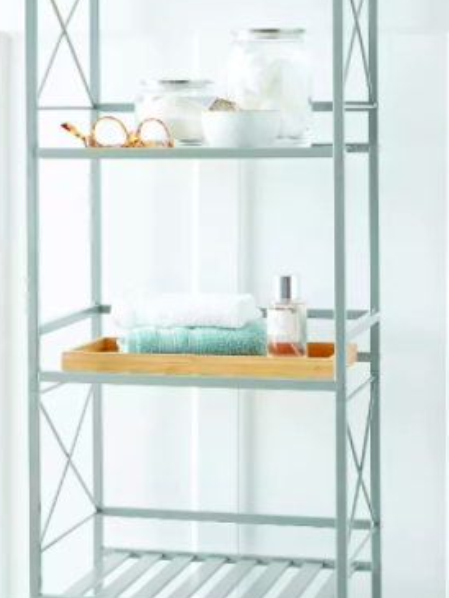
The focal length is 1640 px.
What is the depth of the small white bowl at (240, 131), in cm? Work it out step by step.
Edge pixels: (201, 128), (279, 128)
Real size ≈ 9.9 cm
Size in the image = 279 - 201 = 78 px
Distance from the camera = focal length * real size / size in the image = 1640 * 9.9 / 78 = 208.2 cm
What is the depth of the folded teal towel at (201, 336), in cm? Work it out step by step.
Edge pixels: (119, 338), (266, 338)
Real size ≈ 19.2 cm
Size in the image = 266 - 119 = 147 px
Distance from the camera = focal length * real size / size in the image = 1640 * 19.2 / 147 = 214.2 cm
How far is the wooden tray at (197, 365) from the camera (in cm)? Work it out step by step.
Edge pixels: (61, 354), (334, 362)
Real size ≈ 35.4 cm
Size in the image = sqrt((334 - 61)^2 + (362 - 354)^2) = 273 px
Distance from the camera = focal length * real size / size in the image = 1640 * 35.4 / 273 = 212.7 cm
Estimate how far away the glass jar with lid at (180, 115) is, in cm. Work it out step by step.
Edge pixels: (137, 98), (214, 98)
Real size ≈ 10.2 cm
Size in the image = 214 - 137 = 77 px
Distance from the camera = focal length * real size / size in the image = 1640 * 10.2 / 77 = 217.2 cm
